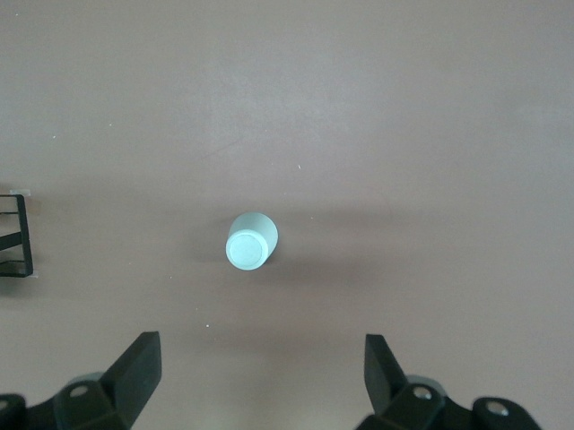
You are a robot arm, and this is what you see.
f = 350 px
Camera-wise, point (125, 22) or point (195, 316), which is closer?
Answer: point (125, 22)
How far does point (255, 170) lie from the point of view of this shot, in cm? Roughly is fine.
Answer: 52 cm
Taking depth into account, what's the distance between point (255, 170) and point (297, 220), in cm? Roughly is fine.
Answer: 10 cm
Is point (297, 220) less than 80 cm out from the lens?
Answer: yes
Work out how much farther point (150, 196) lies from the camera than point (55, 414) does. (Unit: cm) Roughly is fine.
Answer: 43 cm
